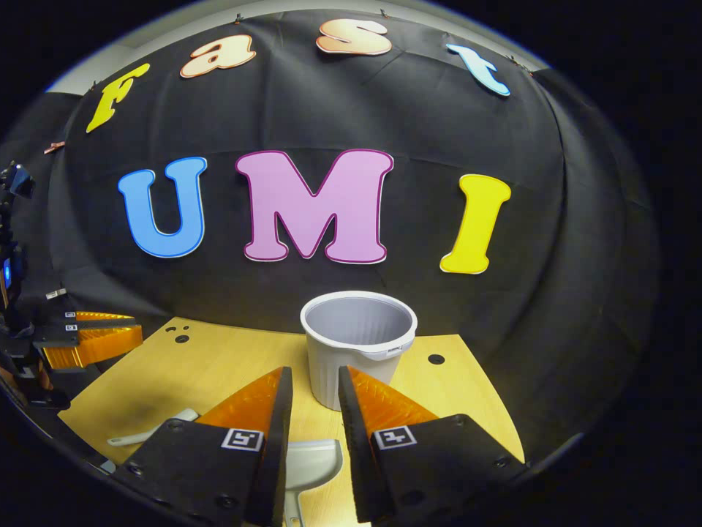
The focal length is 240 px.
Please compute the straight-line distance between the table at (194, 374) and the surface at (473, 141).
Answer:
982 millimetres
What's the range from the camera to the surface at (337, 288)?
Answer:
615 millimetres
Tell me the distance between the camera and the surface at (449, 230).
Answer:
547 millimetres
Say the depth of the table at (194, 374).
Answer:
446 millimetres
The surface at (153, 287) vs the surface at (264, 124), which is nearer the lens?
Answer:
The surface at (264, 124)
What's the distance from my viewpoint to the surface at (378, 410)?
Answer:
91 millimetres
